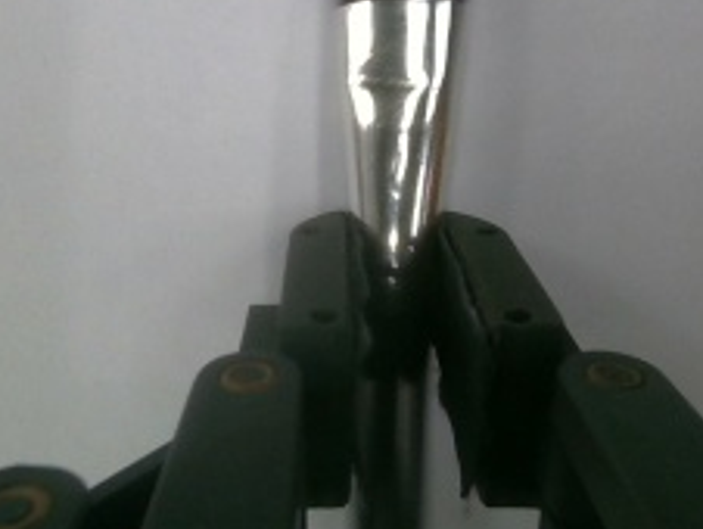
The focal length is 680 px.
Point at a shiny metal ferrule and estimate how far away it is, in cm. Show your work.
Location: (399, 32)
Opposite edges: (353, 133), (446, 133)
Span in pixels = 446 - 353 = 93 px
Real span ≈ 1.3 cm
Distance = focal length · real span / span in pixels = 680 · 1.3 / 93 = 9.5 cm
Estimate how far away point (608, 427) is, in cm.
6.1
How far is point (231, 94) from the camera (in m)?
0.105
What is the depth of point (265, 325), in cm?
8.4
